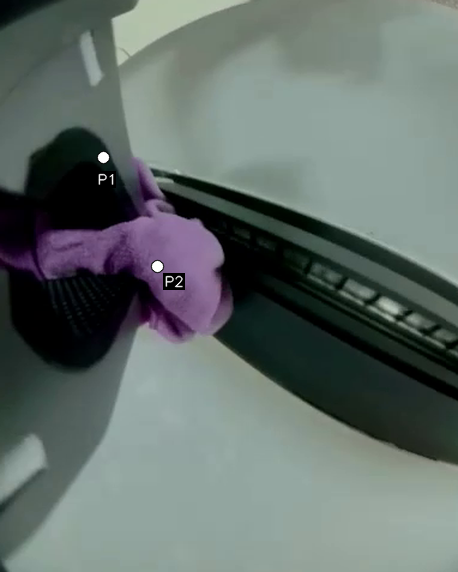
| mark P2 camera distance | 8.7 cm |
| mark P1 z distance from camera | 4.5 cm |
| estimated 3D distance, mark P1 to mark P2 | 5.4 cm |
